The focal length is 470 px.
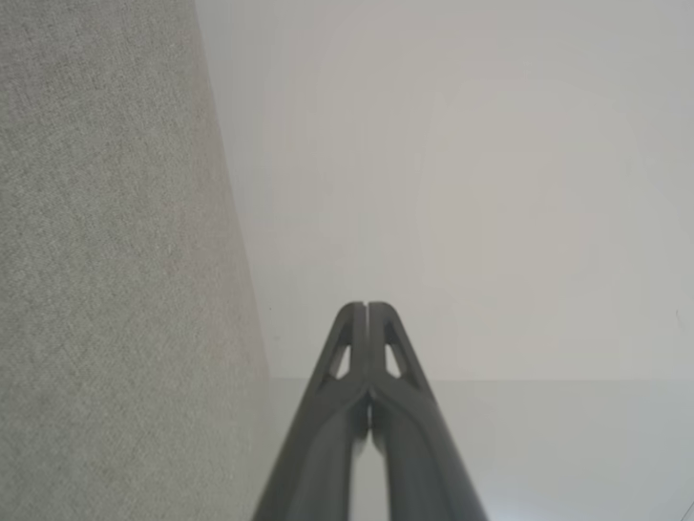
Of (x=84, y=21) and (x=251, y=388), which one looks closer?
(x=84, y=21)

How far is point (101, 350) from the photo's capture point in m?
0.211

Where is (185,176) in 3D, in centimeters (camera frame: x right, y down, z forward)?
(-10.1, -5.3, 29.5)

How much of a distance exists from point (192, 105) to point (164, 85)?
0.042m

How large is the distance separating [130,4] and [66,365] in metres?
0.177

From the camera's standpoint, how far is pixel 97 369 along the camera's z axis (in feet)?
0.686

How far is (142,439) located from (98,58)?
183mm

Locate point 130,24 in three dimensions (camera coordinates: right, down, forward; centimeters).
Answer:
(-10.9, -11.9, 23.3)

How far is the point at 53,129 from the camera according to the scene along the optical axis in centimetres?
18.2

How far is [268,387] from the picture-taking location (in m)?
0.522

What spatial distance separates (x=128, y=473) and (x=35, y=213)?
0.131m

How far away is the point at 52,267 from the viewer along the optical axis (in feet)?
0.601

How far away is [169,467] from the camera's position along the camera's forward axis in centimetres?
26.5

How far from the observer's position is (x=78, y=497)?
199 mm

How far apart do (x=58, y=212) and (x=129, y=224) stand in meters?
0.045

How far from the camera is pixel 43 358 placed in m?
0.180

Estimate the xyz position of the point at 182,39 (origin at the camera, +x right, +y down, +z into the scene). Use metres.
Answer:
(-0.108, -0.146, 0.304)

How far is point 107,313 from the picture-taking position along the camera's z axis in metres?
0.214

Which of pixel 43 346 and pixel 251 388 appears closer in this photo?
pixel 43 346
